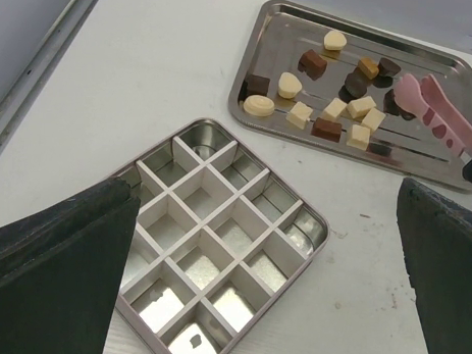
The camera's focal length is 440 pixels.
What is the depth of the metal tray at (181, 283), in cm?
40.4
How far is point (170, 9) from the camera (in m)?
0.636
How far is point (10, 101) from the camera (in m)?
0.528
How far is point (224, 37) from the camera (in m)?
0.626
